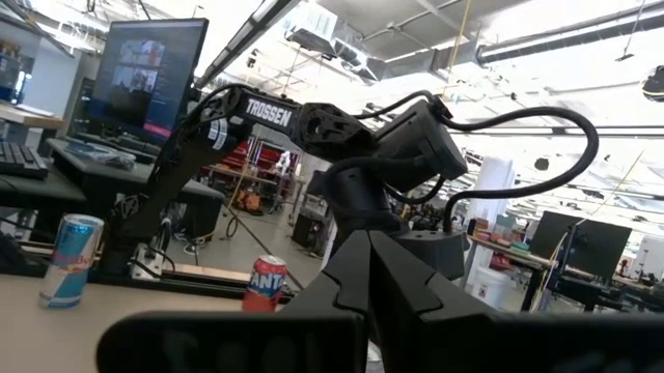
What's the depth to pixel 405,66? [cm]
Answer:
Depth: 428 cm.
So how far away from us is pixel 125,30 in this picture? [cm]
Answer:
123 cm.
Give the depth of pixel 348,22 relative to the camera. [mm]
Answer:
Somewhere near 3926 mm.
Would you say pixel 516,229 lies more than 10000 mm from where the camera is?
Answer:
no
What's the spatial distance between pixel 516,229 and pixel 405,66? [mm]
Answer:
~2622 mm
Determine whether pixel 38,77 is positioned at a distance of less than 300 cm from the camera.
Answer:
no
